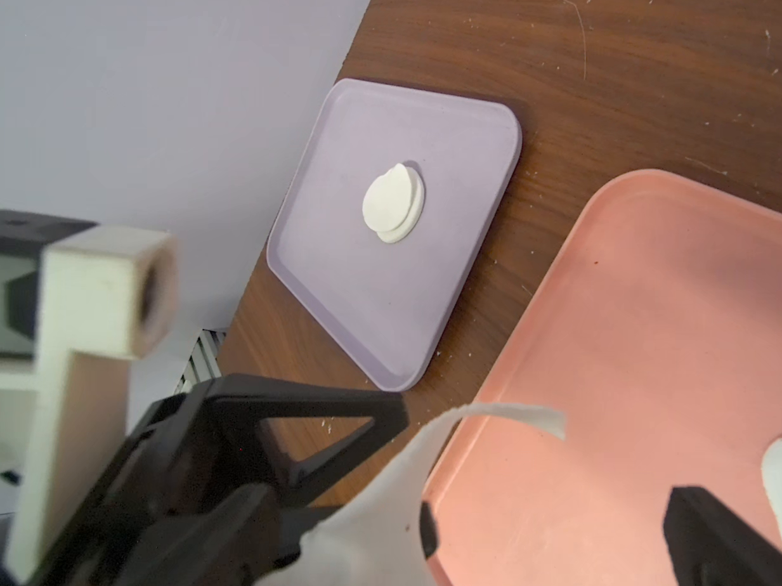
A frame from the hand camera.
**Seen from the camera, would moving leftward make the gripper's sideways miss of the finished wrappers worse?**
no

**Of the gripper's left or right sides in the wrist camera view, which one has the finished wrappers?**
left

